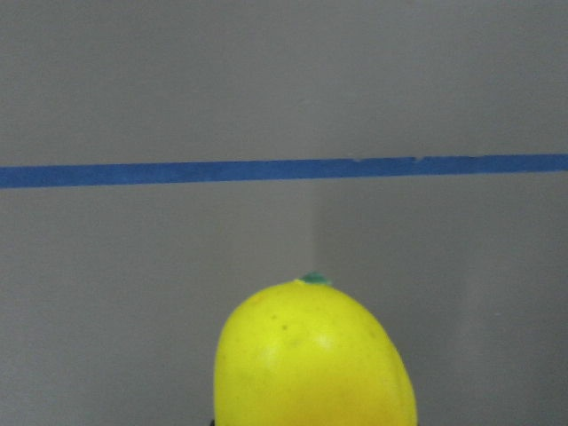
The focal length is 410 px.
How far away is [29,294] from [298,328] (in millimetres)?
153

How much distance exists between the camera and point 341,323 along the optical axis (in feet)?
0.477

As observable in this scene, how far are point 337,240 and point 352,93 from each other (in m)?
0.083

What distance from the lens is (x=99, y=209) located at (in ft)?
0.706

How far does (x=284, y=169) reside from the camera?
22.7 cm

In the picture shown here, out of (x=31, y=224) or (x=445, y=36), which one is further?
(x=445, y=36)

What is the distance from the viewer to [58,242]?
213mm

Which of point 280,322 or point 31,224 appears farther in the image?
point 31,224

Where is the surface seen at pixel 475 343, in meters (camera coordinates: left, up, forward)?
(-0.114, -0.077, 0.247)

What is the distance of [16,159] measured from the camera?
0.680 ft

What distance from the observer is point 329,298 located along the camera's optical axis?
15.5 cm

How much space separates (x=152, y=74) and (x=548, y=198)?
240 mm

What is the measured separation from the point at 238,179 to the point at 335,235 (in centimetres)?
6.3

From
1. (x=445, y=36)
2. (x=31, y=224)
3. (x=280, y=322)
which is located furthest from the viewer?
(x=445, y=36)

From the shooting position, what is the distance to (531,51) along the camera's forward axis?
244mm

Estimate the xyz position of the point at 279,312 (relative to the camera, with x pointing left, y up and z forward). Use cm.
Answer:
(0.2, -3.5, 14.8)

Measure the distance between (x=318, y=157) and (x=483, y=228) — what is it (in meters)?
0.108

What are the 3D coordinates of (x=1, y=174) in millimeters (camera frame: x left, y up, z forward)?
(142, 21, 206)

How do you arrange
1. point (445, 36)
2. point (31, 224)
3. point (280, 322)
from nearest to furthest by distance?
point (280, 322)
point (31, 224)
point (445, 36)

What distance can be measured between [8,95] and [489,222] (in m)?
0.271

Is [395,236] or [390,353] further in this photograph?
[395,236]

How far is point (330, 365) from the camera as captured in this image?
136 mm

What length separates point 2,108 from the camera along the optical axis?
205 mm
